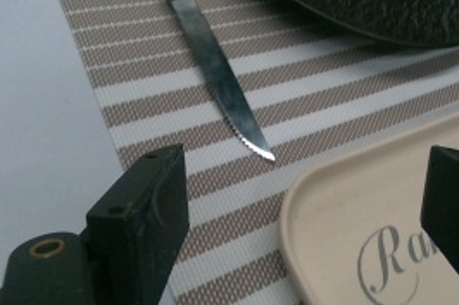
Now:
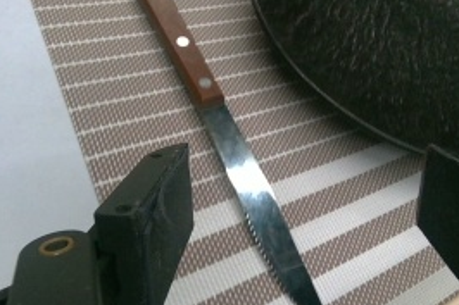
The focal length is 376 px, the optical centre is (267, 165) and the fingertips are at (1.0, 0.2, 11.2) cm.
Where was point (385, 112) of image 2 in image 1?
[335, 9]
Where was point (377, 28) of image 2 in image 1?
out of view
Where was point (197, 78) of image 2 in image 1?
out of view
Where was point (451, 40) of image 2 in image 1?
out of view
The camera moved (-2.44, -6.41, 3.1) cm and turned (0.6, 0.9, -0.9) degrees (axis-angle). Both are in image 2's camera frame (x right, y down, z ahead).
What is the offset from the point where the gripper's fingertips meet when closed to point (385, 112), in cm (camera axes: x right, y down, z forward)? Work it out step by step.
Match in image 1: (335, 9)
Lens distortion: small
With the camera's turn undone = (335, 9) rotated by (-0.6, -0.9, 0.9) degrees = (331, 15)
Parallax in y = 15 − 112 = -97 px
Pixels from centre = 15 − 165 = -150 px
Depth = (focal length × move down − pixels from centre × move ahead) / parallax = (376 × (-6.41) − (-150) × 3.1) / (-97) = (-2410.16 − (-465)) / (-97) = -1945.16 / (-97) = 20.1 cm
Right of the camera = (x − centre x) × depth / focal length = (385 − 267) × 20.1 / 376 = 6.3 cm
Down from the camera = (y − centre y) × depth / focal length = (112 − 165) × 20.1 / 376 = -2.8 cm
Offset = (right, down, depth) − fingertips = (6.3, -2.8, 20.1) − (1.0, 0.2, 11.2) = (5.3, -3.0, 8.9) cm
Would the fingertips close on that exact spot? no
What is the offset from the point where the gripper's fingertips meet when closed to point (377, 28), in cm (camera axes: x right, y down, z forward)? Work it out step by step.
Match in image 1: out of view, so can't triangulate
Estimated depth ≈ 23.5 cm
Right of the camera = (x − centre x) × depth / focal length = (377 − 267) × 23.5 / 376 = 6.9 cm
Down from the camera = (y − centre y) × depth / focal length = (28 − 165) × 23.5 / 376 = -8.6 cm
Offset = (right, down, depth) − fingertips = (6.9, -8.6, 23.5) − (1.0, 0.2, 11.2) = (5.9, -8.8, 12.3) cm
Would the fingertips close on that exact spot? no
